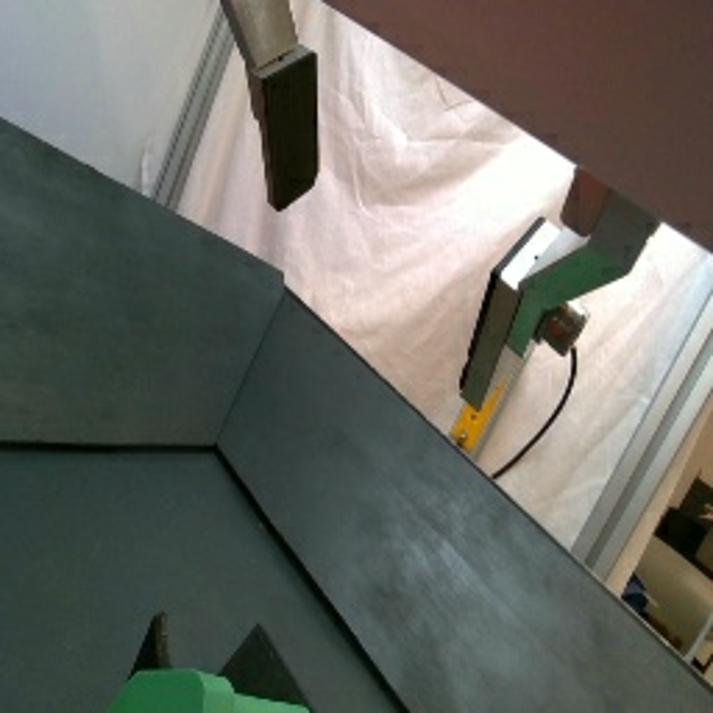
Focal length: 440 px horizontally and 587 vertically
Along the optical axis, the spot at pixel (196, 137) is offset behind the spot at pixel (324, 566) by 49.3 centimetres.
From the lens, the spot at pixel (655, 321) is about 50.3 centimetres away.
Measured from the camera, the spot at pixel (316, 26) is 80.0 centimetres away.
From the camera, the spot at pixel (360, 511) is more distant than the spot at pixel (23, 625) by 21.3 centimetres.
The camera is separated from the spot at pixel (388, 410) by 53.7 centimetres.
